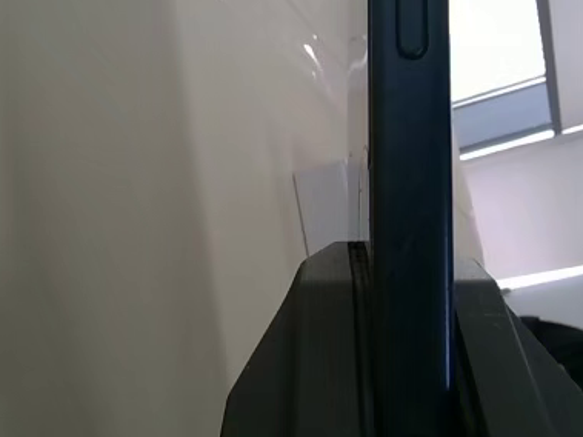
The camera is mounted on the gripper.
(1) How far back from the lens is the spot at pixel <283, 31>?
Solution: 0.286 metres
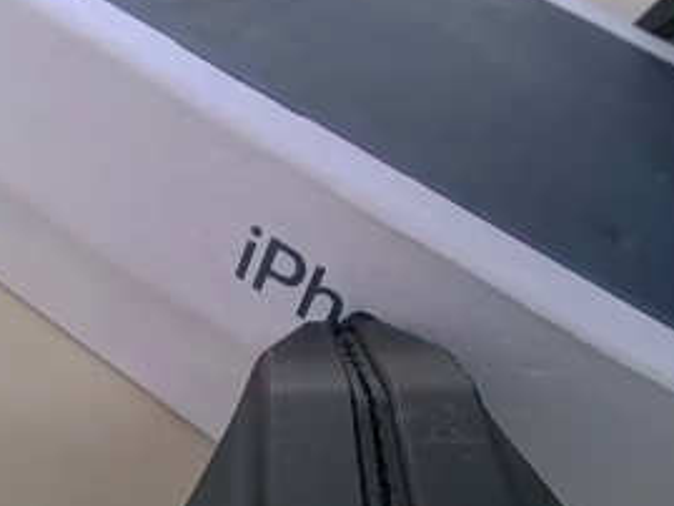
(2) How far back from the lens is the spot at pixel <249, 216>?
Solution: 0.101 metres
